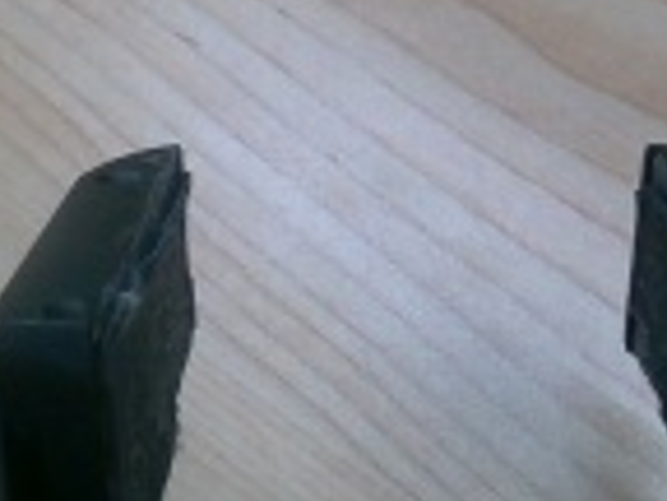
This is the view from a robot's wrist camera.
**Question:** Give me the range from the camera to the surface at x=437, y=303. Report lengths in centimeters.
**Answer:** 14.6

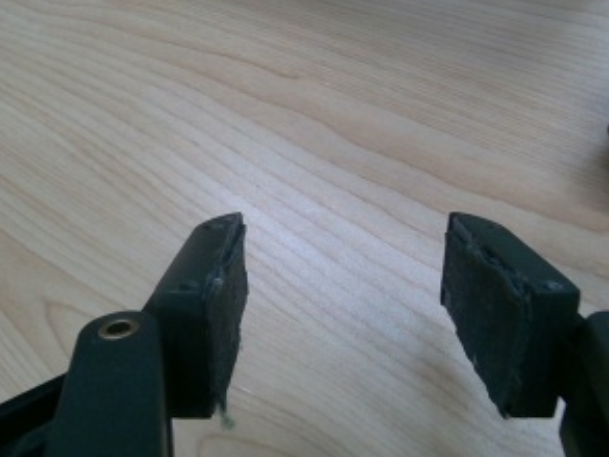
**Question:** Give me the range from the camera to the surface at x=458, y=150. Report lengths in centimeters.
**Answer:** 16.0

